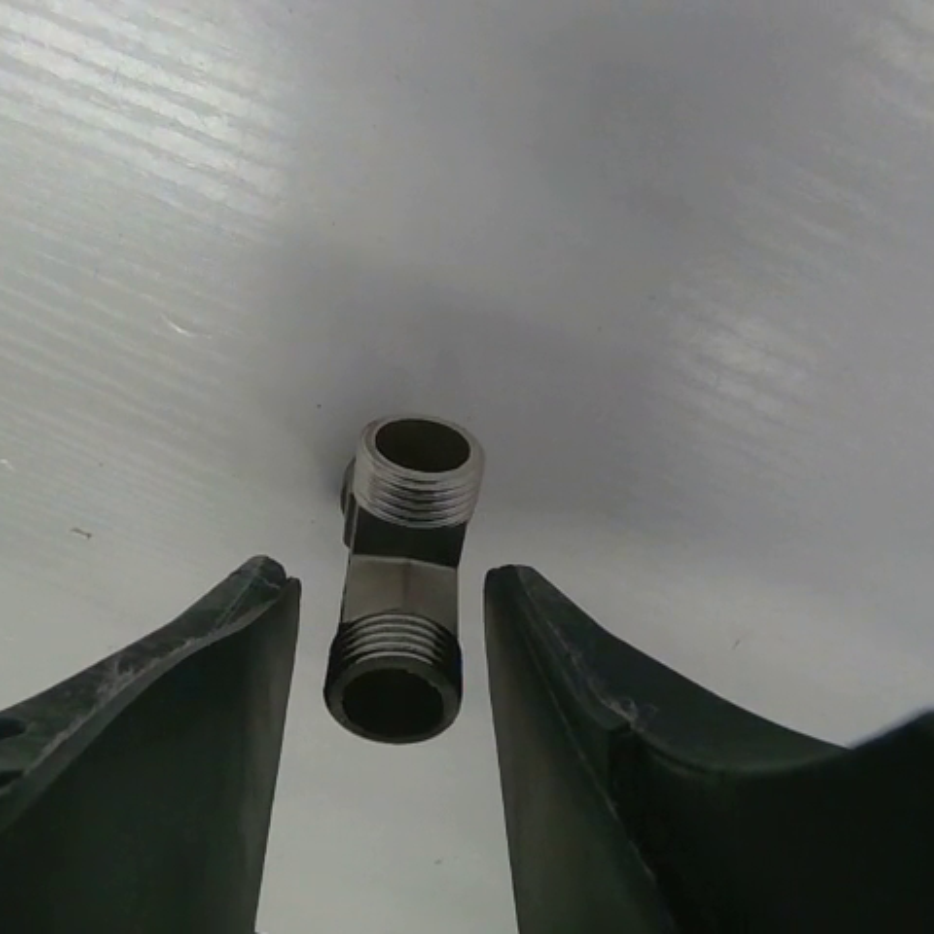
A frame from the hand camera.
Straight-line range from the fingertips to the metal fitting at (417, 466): 2.2 centimeters.
